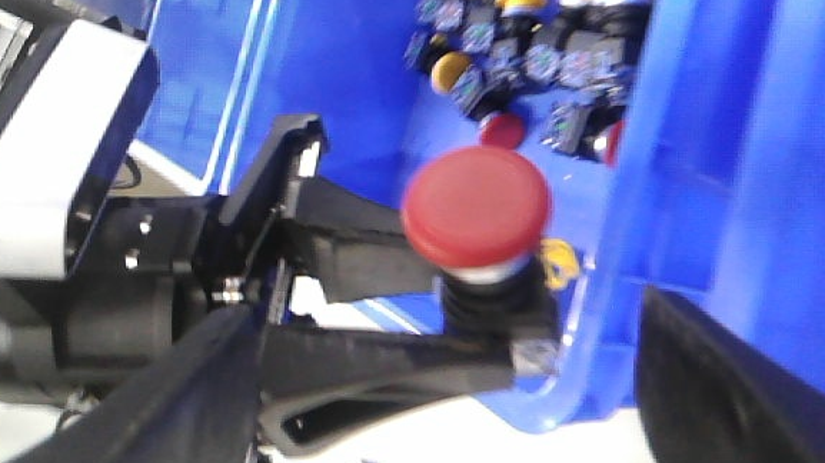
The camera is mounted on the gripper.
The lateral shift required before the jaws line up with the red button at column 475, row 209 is 0.8 cm to the right.
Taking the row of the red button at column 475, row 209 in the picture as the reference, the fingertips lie below it.
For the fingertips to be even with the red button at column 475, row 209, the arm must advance 5.5 cm.
